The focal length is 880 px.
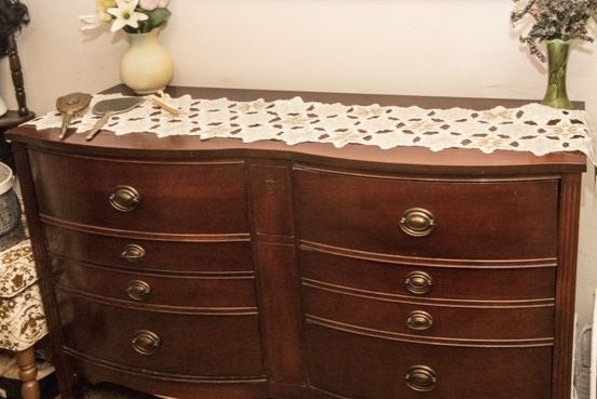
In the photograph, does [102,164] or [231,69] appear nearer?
[102,164]

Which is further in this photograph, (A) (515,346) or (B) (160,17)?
(B) (160,17)

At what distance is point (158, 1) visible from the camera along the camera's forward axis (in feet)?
8.78

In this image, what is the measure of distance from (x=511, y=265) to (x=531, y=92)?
0.70m

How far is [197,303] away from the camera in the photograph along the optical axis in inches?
95.7

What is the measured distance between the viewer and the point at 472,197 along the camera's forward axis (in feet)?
6.76

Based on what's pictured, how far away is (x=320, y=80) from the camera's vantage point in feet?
9.14

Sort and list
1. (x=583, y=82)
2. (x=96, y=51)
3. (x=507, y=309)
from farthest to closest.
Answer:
1. (x=96, y=51)
2. (x=583, y=82)
3. (x=507, y=309)

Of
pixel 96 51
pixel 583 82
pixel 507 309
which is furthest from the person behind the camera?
pixel 96 51

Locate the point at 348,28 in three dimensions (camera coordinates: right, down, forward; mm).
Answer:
(151, -520, 2694)

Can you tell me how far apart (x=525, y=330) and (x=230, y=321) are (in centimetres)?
80

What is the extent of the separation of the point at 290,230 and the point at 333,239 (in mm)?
123

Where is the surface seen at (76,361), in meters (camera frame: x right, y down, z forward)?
(-0.69, 0.50, 2.71)

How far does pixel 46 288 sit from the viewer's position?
265 centimetres

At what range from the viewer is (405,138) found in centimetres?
222

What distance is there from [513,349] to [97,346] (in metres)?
1.22

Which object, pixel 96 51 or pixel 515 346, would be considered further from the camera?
pixel 96 51

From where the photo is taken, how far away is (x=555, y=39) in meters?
2.33

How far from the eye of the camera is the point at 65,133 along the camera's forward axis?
242cm

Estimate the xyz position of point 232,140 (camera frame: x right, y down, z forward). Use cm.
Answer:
(-17, -15, 230)

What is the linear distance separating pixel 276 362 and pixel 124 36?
1.25 m

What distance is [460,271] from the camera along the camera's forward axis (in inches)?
84.0

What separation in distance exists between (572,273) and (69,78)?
1886 mm
